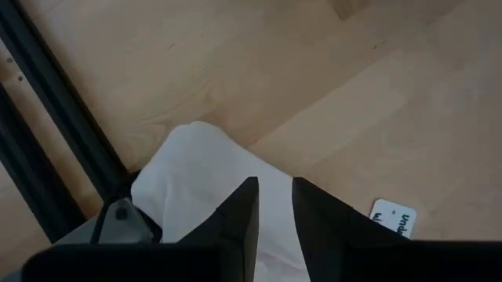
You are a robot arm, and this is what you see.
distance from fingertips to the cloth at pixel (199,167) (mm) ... 85
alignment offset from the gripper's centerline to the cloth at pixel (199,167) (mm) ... left: 48; down: 22
